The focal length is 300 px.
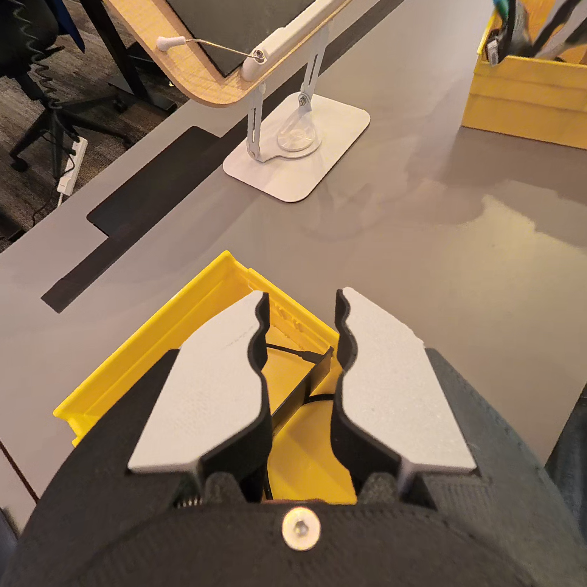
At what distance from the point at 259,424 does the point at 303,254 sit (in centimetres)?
36.9

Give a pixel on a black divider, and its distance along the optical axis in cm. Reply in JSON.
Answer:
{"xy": [305, 382], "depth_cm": 26.9}

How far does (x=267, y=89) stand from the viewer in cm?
61.6

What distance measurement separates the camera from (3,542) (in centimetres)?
32.0

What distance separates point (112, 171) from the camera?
0.57 metres

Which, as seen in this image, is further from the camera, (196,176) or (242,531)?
(196,176)

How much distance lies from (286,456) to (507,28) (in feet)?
1.84

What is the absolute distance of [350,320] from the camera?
0.340 feet

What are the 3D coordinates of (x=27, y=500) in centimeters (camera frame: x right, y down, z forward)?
(-30.2, 23.8, 33.8)

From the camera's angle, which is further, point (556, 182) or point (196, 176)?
point (196, 176)

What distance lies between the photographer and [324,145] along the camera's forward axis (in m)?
0.52

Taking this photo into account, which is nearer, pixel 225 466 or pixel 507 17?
pixel 225 466

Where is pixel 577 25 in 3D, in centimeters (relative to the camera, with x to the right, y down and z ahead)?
(34.8, -32.4, 38.9)

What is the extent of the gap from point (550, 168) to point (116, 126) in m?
2.12

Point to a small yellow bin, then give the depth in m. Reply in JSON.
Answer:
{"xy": [144, 347], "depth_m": 0.299}

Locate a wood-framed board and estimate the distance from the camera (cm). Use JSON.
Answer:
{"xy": [191, 53], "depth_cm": 31.9}

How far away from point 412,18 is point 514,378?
28.40 inches

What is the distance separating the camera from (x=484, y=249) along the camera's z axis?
38.8 centimetres

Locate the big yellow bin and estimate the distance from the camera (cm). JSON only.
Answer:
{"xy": [553, 96], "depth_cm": 40.5}

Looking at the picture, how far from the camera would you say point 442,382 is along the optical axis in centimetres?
7.8

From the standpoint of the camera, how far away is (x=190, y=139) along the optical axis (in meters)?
0.58

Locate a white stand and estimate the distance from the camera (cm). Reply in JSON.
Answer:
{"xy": [294, 143], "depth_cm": 51.7}
